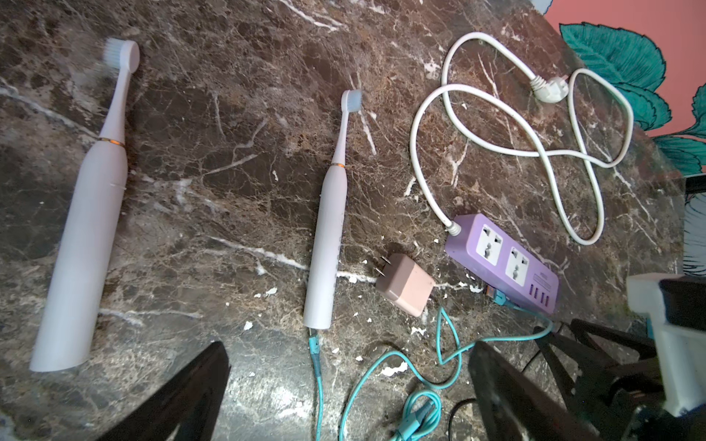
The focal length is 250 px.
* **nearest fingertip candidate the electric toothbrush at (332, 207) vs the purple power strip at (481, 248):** the electric toothbrush
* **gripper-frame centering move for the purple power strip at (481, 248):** 14.9 cm right and 6.7 cm down
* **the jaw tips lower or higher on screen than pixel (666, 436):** higher
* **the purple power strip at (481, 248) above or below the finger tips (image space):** above
